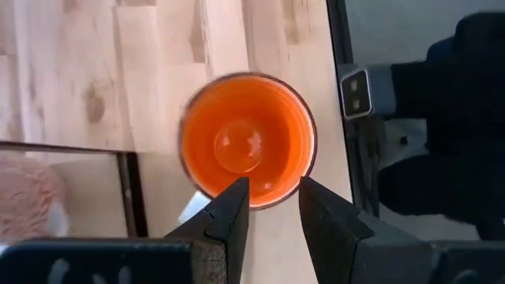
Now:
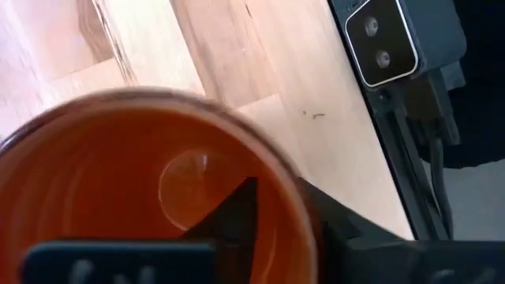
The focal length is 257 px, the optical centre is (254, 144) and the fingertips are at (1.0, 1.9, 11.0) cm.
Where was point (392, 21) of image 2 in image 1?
[363, 86]
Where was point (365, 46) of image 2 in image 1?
[349, 96]
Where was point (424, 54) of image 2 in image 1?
[374, 106]
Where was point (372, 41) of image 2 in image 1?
[353, 94]
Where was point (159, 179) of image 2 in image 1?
[218, 132]
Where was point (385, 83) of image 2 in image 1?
[355, 118]
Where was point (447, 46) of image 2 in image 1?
[386, 104]
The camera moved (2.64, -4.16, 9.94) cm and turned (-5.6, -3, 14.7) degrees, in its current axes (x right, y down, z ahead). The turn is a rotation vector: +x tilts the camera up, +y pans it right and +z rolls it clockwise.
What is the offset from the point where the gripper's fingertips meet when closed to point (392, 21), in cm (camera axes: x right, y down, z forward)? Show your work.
In image 1: (363, 86)
Lens distortion: small
With the camera's turn undone = (363, 86) rotated by (5.6, 3, -14.7) degrees = (360, 28)
Parallax in x = 360 − 392 = -32 px
Pixels from centre = 360 − 254 = 106 px
Depth = (focal length × move right − pixels from centre × move ahead) / parallax = (257 × 2.64 − 106 × 9.94) / (-32) = (678.48 − 1053.64) / (-32) = -375.16 / (-32) = 11.7 cm
Right of the camera = (x − centre x) × depth / focal length = (392 − 254) × 11.7 / 257 = 6.3 cm
Down from the camera = (y − centre y) × depth / focal length = (21 − 144) × 11.7 / 257 = -5.6 cm
Offset = (right, down, depth) − fingertips = (6.3, -5.6, 11.7) − (1.0, 1.9, 11.0) = (5.3, -7.5, 0.7) cm
If I closed now, would that point be between the fingertips? no
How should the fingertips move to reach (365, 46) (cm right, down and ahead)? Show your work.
In image 1: (349, 96)
Lens distortion: small
With the camera's turn undone = (349, 96) rotated by (5.6, 3, -14.7) degrees = (348, 43)
Parallax in x = 348 − 365 = -17 px
Pixels from centre = 348 − 254 = 94 px
Depth = (focal length × move right − pixels from centre × move ahead) / parallax = (257 × 2.64 − 94 × 9.94) / (-17) = (678.48 − 934.36) / (-17) = -255.88 / (-17) = 15.1 cm
Right of the camera = (x − centre x) × depth / focal length = (365 − 254) × 15.1 / 257 = 6.5 cm
Down from the camera = (y − centre y) × depth / focal length = (46 − 144) × 15.1 / 257 = -5.8 cm
Offset = (right, down, depth) − fingertips = (6.5, -5.8, 15.1) − (1.0, 1.9, 11.0) = (5.5, -7.7, 4.1) cm
If I closed now, would that point be between the fingertips? no
